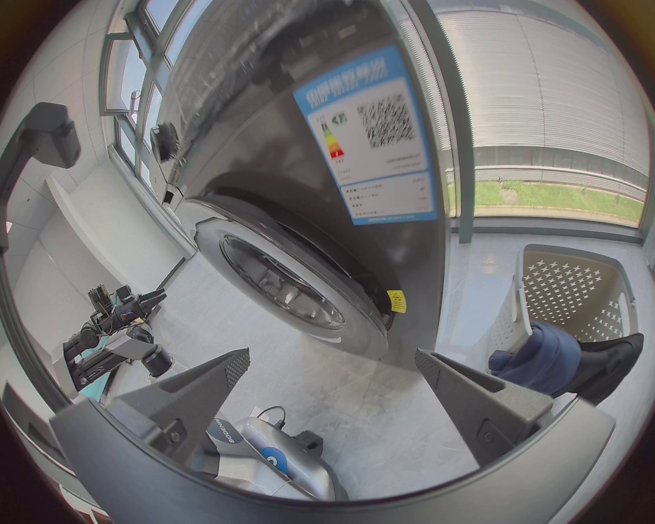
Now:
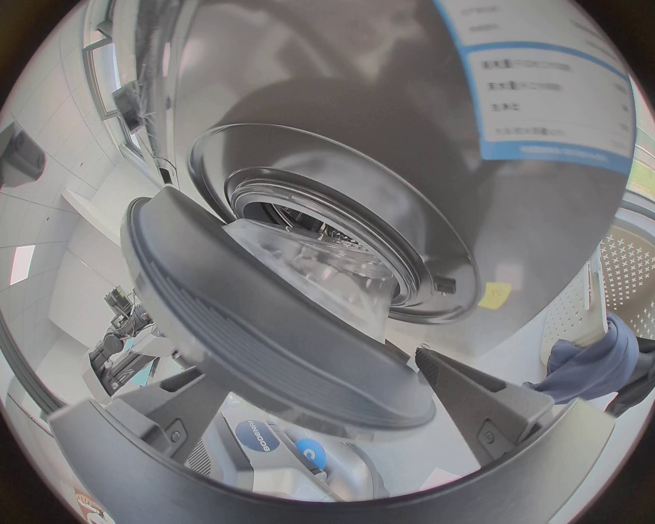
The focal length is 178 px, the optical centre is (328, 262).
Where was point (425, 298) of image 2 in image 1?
[361, 309]
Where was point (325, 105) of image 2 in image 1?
[293, 197]
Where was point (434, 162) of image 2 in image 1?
[336, 223]
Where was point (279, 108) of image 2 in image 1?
[273, 191]
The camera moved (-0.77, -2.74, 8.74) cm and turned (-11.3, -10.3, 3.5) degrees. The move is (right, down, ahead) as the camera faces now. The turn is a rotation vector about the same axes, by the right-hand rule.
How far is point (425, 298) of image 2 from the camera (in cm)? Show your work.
In image 1: (361, 309)
Lens distortion: too large to triangulate
Estimated depth ≈ 19.7 cm
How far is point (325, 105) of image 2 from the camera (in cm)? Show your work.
In image 1: (293, 197)
Lens distortion: too large to triangulate
Estimated depth ≈ 5.2 cm
